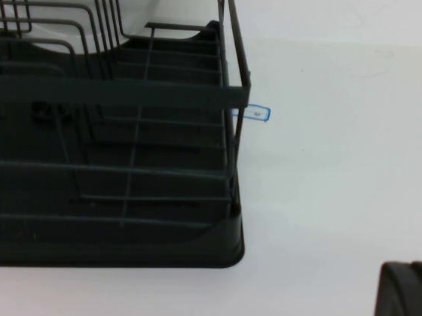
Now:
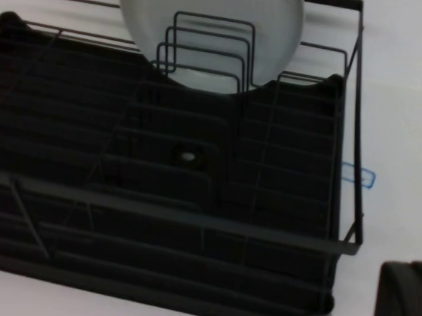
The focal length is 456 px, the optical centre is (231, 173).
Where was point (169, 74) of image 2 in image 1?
[24, 36]
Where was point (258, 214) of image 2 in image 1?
[145, 149]
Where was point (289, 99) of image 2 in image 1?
[167, 47]
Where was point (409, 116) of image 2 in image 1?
[294, 58]
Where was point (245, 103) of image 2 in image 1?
[117, 53]
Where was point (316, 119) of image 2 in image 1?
[198, 60]
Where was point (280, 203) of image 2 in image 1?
[169, 136]
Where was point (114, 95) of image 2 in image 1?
out of view
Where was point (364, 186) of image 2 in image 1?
[260, 118]
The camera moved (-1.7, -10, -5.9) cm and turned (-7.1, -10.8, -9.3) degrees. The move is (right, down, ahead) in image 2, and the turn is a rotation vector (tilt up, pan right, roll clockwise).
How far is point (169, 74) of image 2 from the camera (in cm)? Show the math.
Same point in image 1: (24, 36)
Lens distortion: small
Corrected for the turn = (24, 36) rotated by (7.1, 10.8, 9.3) degrees = (141, -43)
Shift in y = -43 - 74 = -117 px
Pixels from centre = -43 - 173 = -216 px
Depth = (focal length * move down - pixels from centre * move ahead) / shift = (456 * (-10) - (-216) * (-5.9)) / (-117) = (-4560 - 1274.4) / (-117) = -5834.4 / (-117) = 49.9 cm
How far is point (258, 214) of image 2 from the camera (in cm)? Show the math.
Same point in image 1: (145, 149)
Lens distortion: small
Corrected for the turn = (145, 149) rotated by (7.1, 10.8, 9.3) degrees = (241, 86)
Shift in y = 86 - 214 = -128 px
Pixels from centre = 86 - 173 = -87 px
Depth = (focal length * move down - pixels from centre * move ahead) / shift = (456 * (-10) - (-87) * (-5.9)) / (-128) = (-4560 - 513.3) / (-128) = -5073.3 / (-128) = 39.6 cm
